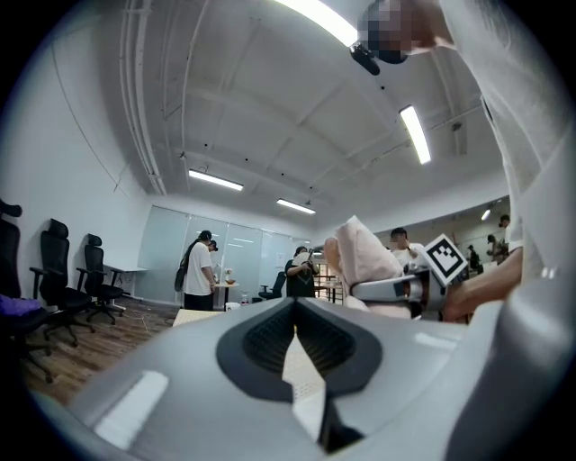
* **farthest of pixel [211, 135] and pixel [311, 171]:** pixel [311, 171]
* **pixel [310, 116] camera depth:** 2.1m
* **Euclidean distance pixel [311, 171] to pixel [270, 128]:** 1.6m
* **pixel [283, 257] depth from viewpoint:** 4.3m
* **pixel [213, 120] z-depth:** 2.0m
* **viewer distance to pixel [329, 172]:** 3.5m
* **pixel [270, 128] depth from viewpoint:** 2.3m
